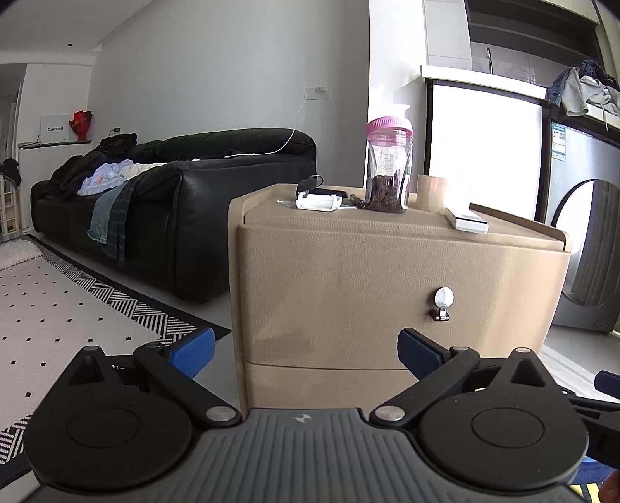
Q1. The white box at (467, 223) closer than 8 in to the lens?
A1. nope

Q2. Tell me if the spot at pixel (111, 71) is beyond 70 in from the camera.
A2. yep

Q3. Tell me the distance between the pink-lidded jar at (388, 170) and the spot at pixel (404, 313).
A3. My estimate is 6.6 in.

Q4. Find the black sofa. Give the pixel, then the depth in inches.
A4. (174, 201), 31.3 in

